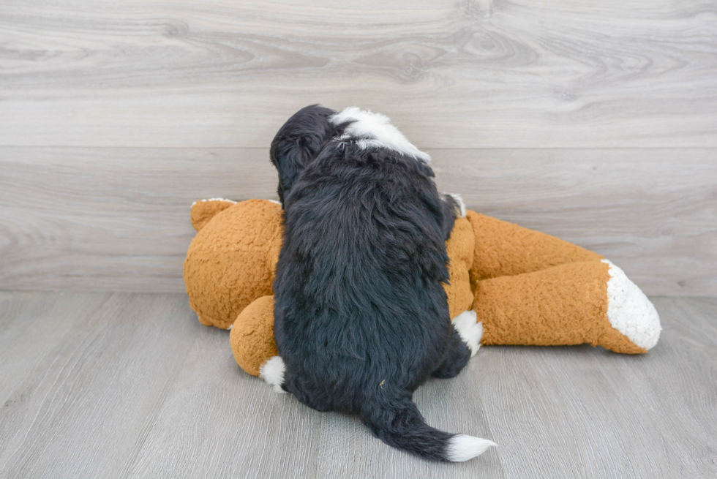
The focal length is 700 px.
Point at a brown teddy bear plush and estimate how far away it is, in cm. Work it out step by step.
Pixel: (481, 283)
Opposite edges: (184, 265), (649, 301)
Size in the image = sqrt((649 - 184)^2 + (301 - 265)^2) = 466 px
Physical size ≈ 49.7 cm
Distance = focal length * physical size / size in the image = 700 * 49.7 / 466 = 74.7 cm
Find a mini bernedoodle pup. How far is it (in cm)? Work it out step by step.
Pixel: (366, 278)
Opposite edges: (334, 111), (399, 447)
Size in the image = sqrt((399 - 334)^2 + (447 - 111)^2) = 342 px
Physical size ≈ 30.3 cm
Distance = focal length * physical size / size in the image = 700 * 30.3 / 342 = 62.0 cm
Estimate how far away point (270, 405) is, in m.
0.665
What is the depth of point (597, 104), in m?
0.801
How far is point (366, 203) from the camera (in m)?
0.615
